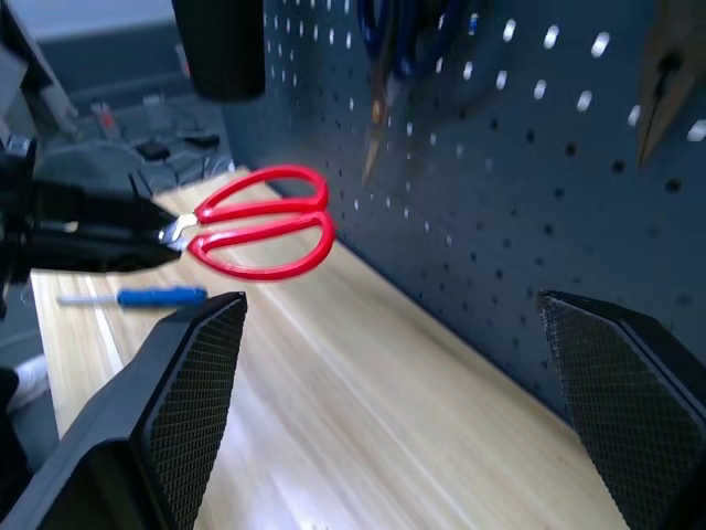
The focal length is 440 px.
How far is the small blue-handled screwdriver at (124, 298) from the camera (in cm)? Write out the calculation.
Actual size ≈ 14.8 cm
Edges: (57, 302), (207, 295)
Size in the image = √((207 - 57)² + (302 - 295)²) = 150 px
Depth = focal length · actual size / size in the image = 440 · 14.8 / 150 = 43.4 cm
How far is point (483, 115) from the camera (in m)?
0.241
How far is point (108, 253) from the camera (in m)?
0.232
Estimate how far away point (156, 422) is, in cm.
6.0
